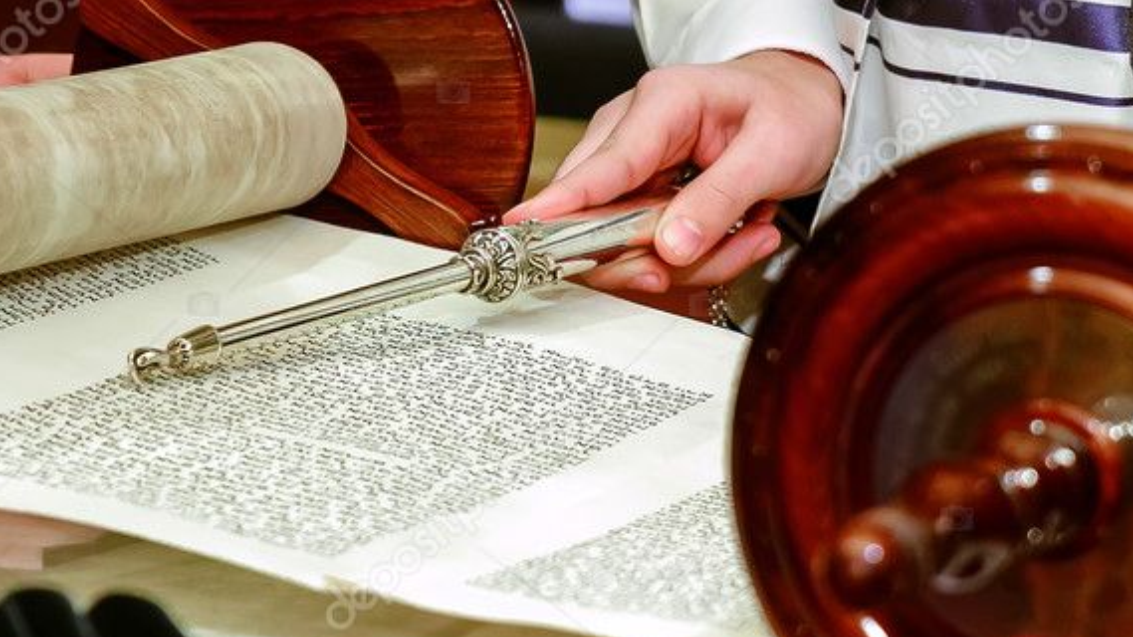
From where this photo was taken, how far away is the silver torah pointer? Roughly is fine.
1.4 metres.
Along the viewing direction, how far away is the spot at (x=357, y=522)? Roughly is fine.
1.2 metres.
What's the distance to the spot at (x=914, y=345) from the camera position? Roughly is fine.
1.1 metres.
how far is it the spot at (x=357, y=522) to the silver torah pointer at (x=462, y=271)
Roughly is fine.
0.2 metres.
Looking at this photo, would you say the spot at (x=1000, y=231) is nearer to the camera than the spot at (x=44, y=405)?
Yes.
